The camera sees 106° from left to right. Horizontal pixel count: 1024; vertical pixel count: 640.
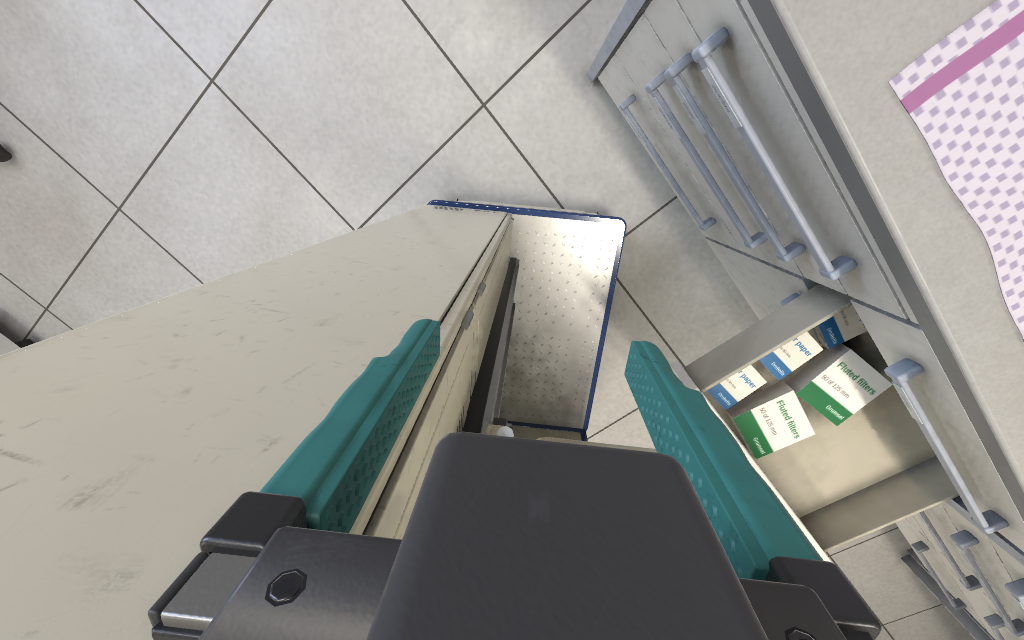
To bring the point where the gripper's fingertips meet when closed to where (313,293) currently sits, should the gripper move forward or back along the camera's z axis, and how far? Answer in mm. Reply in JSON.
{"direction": "forward", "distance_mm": 192}

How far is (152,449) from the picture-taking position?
0.167m

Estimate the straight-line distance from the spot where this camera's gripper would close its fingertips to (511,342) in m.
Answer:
1.130

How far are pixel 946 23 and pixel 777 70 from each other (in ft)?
0.425

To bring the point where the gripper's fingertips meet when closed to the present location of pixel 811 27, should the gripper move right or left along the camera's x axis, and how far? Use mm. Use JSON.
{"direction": "right", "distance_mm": 260}

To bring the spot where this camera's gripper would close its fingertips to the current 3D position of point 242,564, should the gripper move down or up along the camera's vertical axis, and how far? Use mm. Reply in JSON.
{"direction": "down", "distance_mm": 27}

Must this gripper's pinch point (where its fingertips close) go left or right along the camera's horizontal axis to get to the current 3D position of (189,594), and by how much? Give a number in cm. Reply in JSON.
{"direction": "left", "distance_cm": 5.6}

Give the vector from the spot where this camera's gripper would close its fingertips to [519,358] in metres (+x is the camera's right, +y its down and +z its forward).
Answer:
(0.016, 0.119, 1.148)

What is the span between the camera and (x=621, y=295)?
1.380m

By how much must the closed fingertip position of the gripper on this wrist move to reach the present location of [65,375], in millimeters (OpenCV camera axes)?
(-252, 18, 43)

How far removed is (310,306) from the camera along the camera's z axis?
0.331 m

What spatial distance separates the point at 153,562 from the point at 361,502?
91mm

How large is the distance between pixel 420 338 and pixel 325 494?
75 mm

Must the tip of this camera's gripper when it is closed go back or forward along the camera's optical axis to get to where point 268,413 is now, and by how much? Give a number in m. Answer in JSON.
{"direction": "forward", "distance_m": 0.028}

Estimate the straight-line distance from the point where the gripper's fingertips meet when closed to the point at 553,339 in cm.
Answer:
112.4

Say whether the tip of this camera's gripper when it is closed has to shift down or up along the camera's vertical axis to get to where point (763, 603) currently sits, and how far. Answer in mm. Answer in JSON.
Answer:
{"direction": "down", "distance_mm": 28}

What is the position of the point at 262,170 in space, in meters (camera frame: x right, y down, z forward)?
(-0.832, -0.498, 1.292)

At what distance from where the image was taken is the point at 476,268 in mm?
506

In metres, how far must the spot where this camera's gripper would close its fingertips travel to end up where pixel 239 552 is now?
0.121

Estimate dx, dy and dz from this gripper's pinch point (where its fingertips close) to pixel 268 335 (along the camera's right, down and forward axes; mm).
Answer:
(-182, -1, 107)
